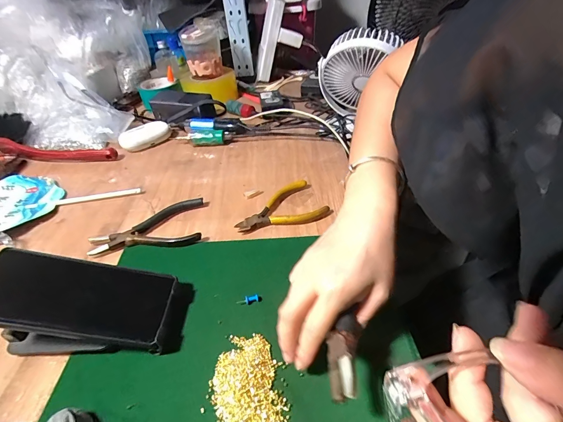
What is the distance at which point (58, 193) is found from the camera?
494mm

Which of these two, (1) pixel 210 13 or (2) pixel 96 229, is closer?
(2) pixel 96 229

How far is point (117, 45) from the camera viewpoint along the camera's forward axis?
0.737 metres

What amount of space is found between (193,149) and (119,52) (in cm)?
38.8

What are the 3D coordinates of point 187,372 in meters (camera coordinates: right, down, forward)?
(-0.082, 0.141, 0.280)

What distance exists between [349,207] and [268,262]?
128mm

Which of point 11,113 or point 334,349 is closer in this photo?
point 334,349

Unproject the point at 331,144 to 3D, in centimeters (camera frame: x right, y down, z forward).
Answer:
(8.8, -11.5, 55.6)

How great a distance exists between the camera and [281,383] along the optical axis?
265mm

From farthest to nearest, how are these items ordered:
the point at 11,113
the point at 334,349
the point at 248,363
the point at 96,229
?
1. the point at 11,113
2. the point at 96,229
3. the point at 248,363
4. the point at 334,349

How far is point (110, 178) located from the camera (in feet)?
1.710

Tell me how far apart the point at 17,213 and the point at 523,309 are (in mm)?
586

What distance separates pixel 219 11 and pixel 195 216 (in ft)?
1.998

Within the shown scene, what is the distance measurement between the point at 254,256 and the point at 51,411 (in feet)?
0.727

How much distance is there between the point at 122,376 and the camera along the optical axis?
27.9 cm

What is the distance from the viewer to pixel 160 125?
0.599m

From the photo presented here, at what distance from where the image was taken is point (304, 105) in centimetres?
68.9

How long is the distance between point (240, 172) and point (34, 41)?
54.0 centimetres

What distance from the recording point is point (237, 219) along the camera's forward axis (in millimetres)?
425

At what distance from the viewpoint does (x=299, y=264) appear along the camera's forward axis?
289 millimetres

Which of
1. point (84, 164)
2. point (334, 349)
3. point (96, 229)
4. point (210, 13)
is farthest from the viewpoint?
point (210, 13)

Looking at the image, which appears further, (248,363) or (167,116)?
(167,116)

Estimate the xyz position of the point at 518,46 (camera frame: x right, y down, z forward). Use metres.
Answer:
(0.167, -0.116, 0.225)
